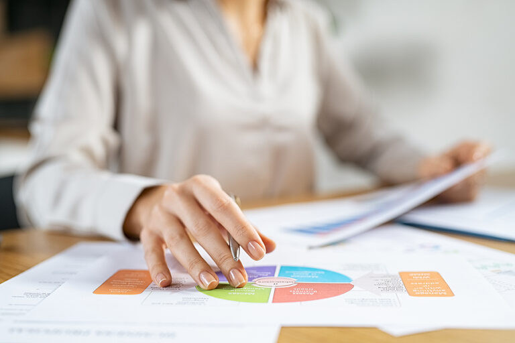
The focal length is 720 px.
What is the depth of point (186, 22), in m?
0.974
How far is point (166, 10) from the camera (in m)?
0.972
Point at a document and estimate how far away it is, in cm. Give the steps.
Position in the image: (352, 211)
Edges: (265, 233), (491, 161)
Span in the image = √((491 − 265)² + (233 − 161)²) = 237 px
Real span ≈ 25.0 cm
Depth = focal length × real span / span in the image = 720 × 25.0 / 237 = 75.9 cm
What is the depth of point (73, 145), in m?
0.822
